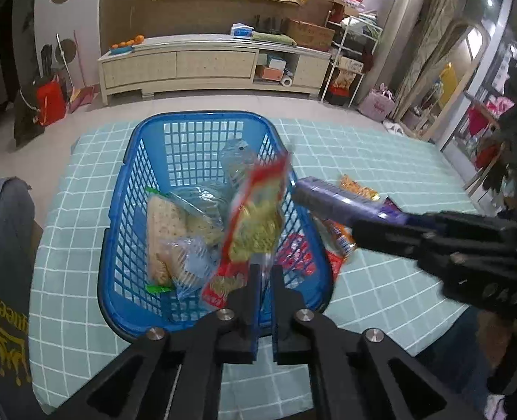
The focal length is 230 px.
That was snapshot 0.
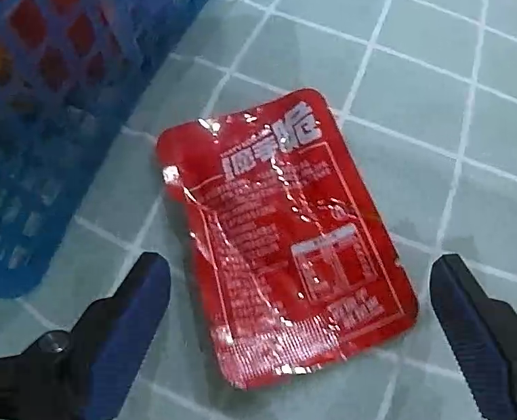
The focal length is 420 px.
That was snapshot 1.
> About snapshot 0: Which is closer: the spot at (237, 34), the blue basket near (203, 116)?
blue basket near (203, 116)
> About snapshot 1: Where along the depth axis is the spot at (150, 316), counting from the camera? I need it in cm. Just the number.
10.6
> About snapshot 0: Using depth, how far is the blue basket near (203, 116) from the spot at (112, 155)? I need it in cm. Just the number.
20.9
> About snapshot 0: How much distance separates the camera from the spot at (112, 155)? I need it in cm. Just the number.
33.2
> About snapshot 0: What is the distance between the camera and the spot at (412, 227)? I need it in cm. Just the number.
7.5
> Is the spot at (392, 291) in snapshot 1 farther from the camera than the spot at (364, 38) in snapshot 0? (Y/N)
N.
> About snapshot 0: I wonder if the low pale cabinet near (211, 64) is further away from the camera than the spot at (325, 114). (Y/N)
N.
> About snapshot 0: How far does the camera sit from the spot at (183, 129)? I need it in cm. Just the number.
26.4
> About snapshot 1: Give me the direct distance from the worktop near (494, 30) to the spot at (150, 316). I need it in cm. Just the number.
20.0
